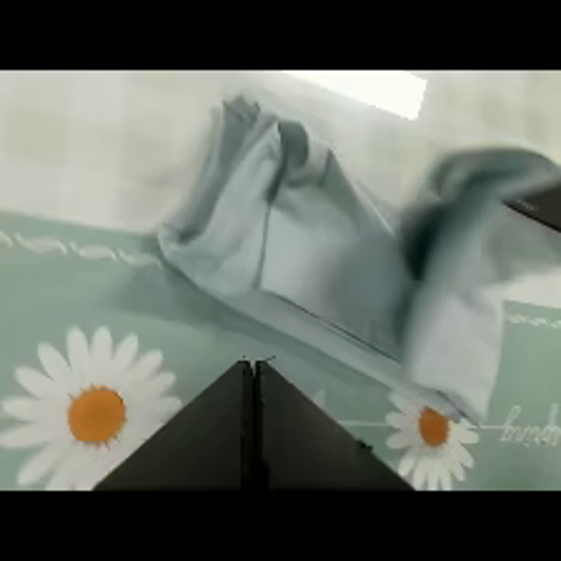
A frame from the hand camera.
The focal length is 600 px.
Pixel x=411, y=419 appears at a camera distance of 54.4 cm.
The distance from the camera to pixel x=254, y=356 is 47.0 cm.
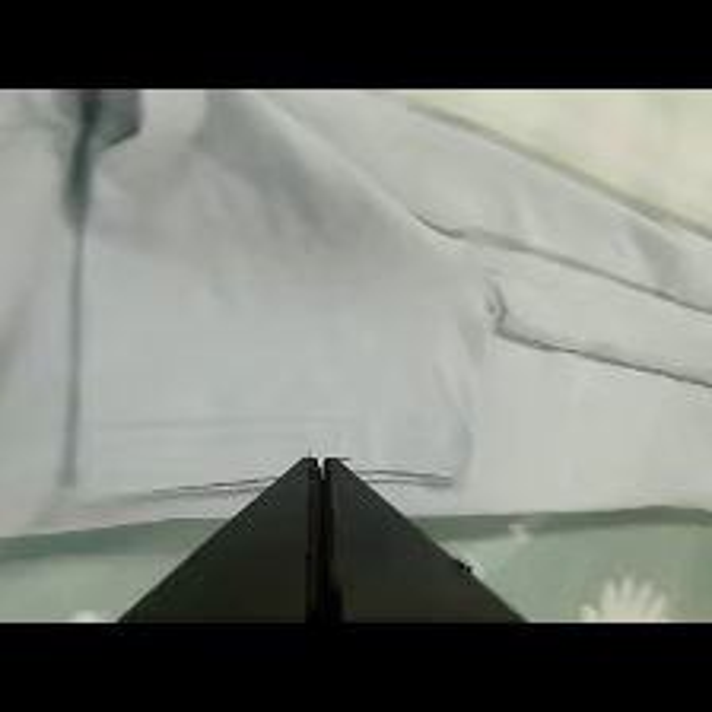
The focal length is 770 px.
Pixel x=325, y=433 appears at a camera distance of 32.4 cm.
The distance from the camera to pixel x=252, y=370 is 30.0 cm.
